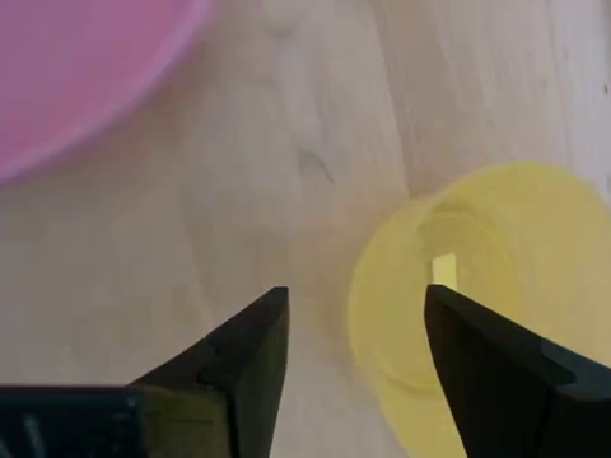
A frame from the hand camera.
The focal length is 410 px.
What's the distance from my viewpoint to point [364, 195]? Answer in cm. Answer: Point [364, 195] sits about 15.8 centimeters away.
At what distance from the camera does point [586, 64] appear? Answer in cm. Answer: About 18.7 centimeters from the camera.
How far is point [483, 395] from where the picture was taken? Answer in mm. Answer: That's 76 millimeters.
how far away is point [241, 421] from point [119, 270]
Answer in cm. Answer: My estimate is 8.8 centimeters.
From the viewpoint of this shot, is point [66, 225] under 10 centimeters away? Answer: no
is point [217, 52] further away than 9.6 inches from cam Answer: no
